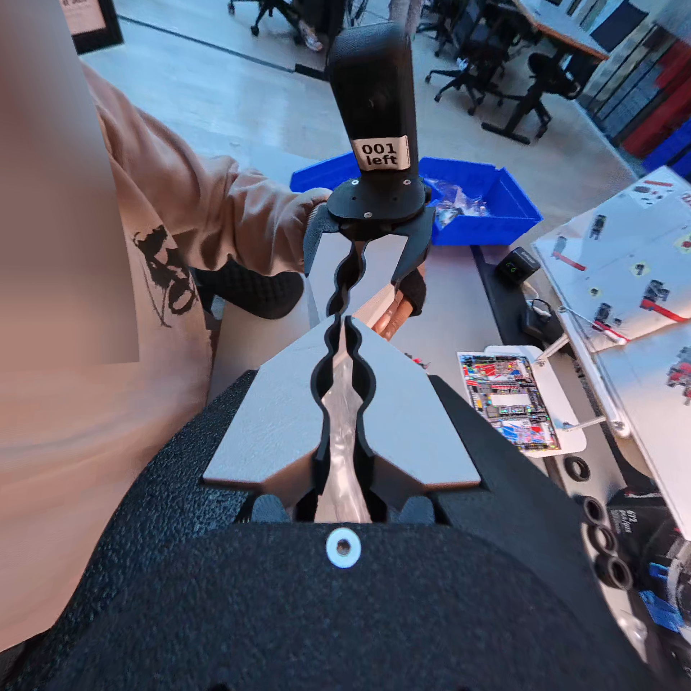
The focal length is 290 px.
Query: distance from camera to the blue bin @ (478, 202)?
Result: 83 centimeters
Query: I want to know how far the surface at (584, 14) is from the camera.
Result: 476 centimeters
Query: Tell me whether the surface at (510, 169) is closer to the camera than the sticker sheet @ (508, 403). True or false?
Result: false
